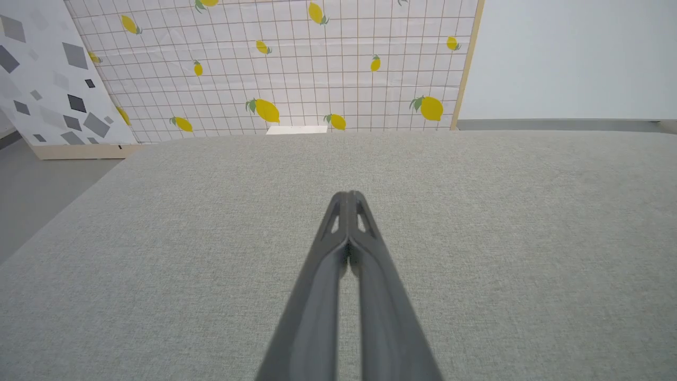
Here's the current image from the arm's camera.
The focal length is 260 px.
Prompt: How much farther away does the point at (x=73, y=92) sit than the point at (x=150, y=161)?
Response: Roughly 51.9 cm.

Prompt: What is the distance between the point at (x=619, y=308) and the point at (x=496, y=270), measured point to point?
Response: Roughly 9.2 cm.

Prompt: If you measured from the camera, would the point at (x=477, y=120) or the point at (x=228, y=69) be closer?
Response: The point at (x=228, y=69).

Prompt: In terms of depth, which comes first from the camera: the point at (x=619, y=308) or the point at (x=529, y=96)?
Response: The point at (x=619, y=308).

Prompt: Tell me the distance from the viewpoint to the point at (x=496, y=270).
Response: Roughly 21.6 cm.

